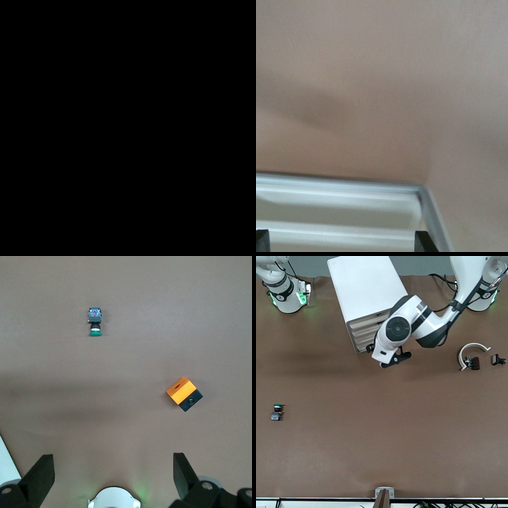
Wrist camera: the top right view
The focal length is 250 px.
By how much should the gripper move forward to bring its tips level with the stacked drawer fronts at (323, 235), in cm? 11.3cm
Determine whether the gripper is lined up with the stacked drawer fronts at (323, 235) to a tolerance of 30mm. nope
